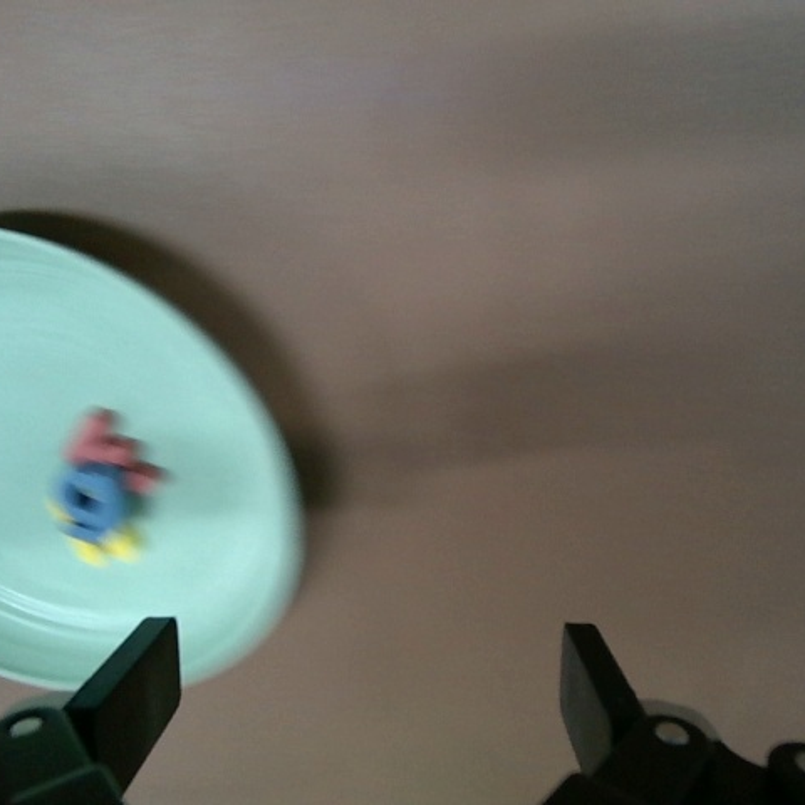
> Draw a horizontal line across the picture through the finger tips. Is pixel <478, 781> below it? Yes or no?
Yes.
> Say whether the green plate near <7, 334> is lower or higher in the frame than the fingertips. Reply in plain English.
The green plate near <7, 334> is higher in the frame.
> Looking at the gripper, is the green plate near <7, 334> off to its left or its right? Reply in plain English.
Pretty sure it's left.
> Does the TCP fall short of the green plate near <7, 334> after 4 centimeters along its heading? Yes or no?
Yes
